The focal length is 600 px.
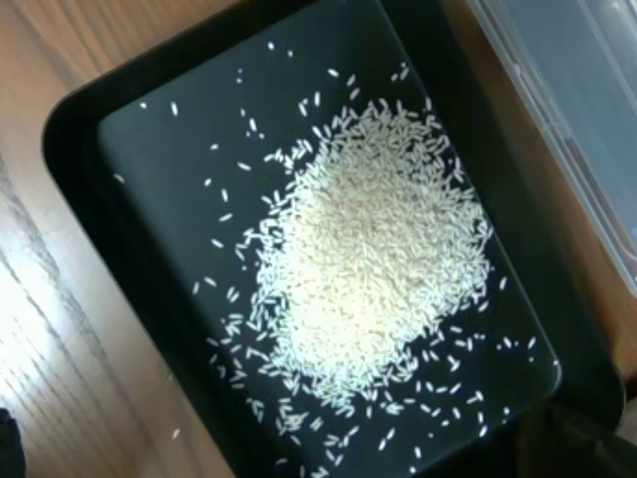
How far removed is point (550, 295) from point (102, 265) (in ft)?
0.768

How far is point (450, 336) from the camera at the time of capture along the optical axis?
1.090ft

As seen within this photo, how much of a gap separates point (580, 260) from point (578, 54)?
11.8 centimetres

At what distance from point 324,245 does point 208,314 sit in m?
0.070

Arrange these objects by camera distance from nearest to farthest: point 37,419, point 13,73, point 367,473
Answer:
point 13,73 < point 37,419 < point 367,473

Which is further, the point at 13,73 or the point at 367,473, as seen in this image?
the point at 367,473

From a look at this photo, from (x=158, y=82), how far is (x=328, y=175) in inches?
3.77

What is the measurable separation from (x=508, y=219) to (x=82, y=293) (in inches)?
8.77

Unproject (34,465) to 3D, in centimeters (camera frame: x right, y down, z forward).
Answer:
(-14.9, 11.9, 30.5)

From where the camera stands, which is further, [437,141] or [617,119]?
[437,141]

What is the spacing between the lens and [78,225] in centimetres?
29.3

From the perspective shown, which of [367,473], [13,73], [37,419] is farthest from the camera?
[367,473]

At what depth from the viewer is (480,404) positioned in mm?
342

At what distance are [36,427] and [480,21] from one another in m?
0.309

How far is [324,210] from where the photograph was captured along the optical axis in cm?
31.0

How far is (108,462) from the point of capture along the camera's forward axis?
0.312m

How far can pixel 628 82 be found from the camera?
0.254 m

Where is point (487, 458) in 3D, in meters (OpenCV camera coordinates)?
(0.093, 0.121, 0.344)

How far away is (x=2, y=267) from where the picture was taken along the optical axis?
28.9cm

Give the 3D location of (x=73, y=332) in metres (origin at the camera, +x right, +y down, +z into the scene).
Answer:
(-0.126, 0.048, 0.299)

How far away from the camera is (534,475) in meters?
0.094

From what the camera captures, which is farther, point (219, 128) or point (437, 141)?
point (437, 141)

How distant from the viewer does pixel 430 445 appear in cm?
34.0
